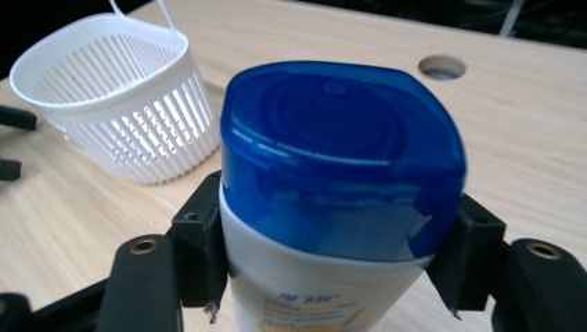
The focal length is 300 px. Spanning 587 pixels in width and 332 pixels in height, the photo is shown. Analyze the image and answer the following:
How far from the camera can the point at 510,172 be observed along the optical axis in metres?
0.237

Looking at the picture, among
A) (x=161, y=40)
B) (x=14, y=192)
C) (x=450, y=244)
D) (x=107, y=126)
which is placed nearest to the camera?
(x=450, y=244)

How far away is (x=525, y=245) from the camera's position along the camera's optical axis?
0.065m

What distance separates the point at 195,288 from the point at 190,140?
8.16 inches

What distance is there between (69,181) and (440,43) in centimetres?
43.9

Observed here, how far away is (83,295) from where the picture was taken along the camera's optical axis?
0.205 ft

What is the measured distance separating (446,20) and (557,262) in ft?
5.016

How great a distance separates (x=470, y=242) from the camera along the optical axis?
69 millimetres

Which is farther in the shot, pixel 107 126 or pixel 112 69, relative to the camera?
pixel 112 69

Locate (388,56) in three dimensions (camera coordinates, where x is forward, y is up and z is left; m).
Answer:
(0.358, 0.131, -0.114)

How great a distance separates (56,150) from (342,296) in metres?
0.392

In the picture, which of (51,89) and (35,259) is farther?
(51,89)

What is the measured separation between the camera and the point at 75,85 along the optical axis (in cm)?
29.6

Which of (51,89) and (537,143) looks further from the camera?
(51,89)

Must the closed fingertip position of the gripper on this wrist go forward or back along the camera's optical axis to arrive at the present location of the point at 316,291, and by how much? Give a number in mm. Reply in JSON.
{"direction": "back", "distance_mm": 41}

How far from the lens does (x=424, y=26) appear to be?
38.7 centimetres

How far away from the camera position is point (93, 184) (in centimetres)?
29.6

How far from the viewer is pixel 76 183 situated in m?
0.301

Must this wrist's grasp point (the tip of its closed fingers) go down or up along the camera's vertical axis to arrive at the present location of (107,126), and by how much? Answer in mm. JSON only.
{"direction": "up", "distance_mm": 35}

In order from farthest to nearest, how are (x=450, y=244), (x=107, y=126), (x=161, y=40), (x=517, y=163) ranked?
(x=161, y=40) > (x=517, y=163) > (x=107, y=126) > (x=450, y=244)

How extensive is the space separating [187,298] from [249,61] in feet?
1.197

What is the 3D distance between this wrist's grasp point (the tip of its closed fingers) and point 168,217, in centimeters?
18.9

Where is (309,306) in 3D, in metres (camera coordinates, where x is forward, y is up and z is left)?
(0.076, -0.035, -0.004)

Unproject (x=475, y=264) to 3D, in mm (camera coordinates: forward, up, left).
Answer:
(70, -23, -43)

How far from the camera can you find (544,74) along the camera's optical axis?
300mm

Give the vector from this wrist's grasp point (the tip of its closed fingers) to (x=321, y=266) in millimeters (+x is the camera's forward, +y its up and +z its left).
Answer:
(-47, -15, 3)

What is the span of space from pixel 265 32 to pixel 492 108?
1.026ft
